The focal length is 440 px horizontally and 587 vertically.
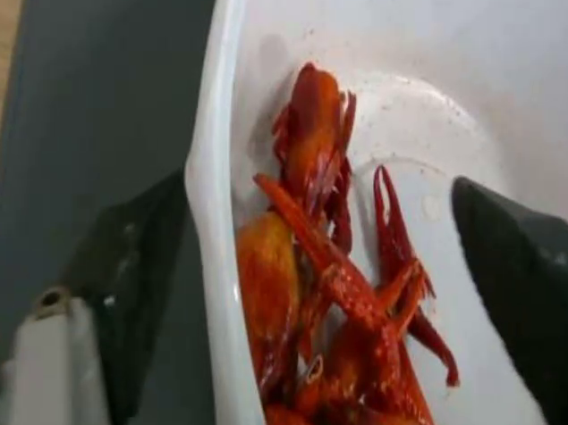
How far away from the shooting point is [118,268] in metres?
0.093

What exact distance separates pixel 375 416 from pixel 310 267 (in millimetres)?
42

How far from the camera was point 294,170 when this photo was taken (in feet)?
0.534

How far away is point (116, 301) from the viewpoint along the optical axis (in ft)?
0.292

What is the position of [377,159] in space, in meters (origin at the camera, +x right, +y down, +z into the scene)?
(0.044, -0.019, 0.201)

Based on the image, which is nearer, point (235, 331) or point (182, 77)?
point (235, 331)

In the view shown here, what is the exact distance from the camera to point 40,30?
0.562 ft

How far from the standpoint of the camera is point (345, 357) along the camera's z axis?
5.76 inches

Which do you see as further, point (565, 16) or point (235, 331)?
point (565, 16)

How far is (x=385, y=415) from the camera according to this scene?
5.59 inches

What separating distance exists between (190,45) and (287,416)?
0.127m

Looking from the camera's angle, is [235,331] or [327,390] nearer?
[235,331]

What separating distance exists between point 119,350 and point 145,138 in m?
0.096

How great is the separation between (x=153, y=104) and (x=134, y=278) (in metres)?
0.095

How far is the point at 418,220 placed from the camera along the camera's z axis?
0.203m

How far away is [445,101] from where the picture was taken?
216 mm

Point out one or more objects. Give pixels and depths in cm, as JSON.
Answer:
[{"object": "dark grey rectangular mat", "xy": [98, 59], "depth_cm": 17.6}, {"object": "red shells", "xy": [331, 299], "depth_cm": 14.6}]

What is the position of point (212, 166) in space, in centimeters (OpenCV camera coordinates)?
(-1.3, -0.7, 8.1)
